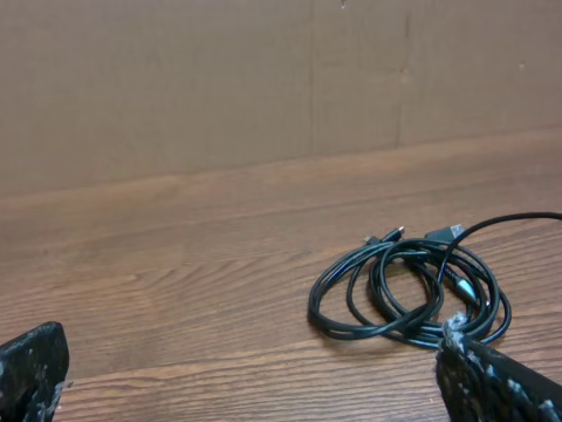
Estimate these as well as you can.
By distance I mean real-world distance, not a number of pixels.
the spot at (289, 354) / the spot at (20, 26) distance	53.9 cm
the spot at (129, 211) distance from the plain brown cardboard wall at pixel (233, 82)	24.3 cm
